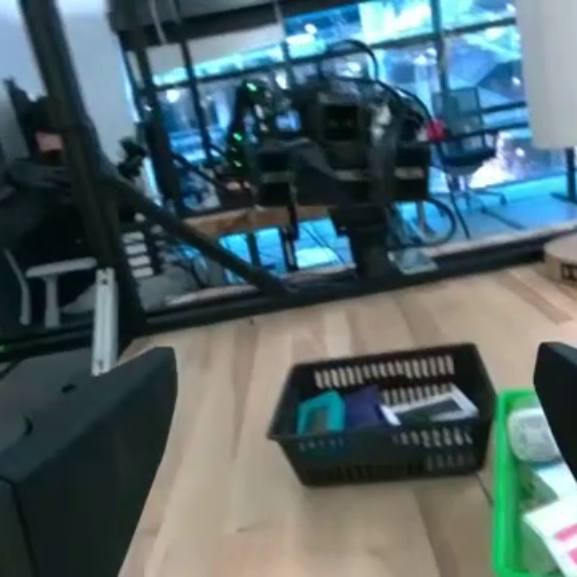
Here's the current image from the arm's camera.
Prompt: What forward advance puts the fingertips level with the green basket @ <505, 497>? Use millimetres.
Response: 114

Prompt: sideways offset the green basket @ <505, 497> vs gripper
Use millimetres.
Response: 83 right

